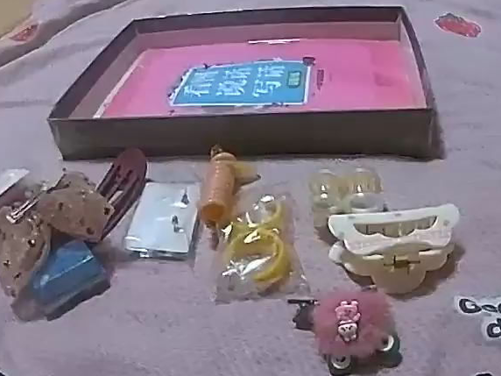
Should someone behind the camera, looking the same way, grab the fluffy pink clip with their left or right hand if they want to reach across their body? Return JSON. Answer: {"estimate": "left"}
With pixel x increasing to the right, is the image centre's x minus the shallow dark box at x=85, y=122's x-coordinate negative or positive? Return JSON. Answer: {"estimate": "positive"}
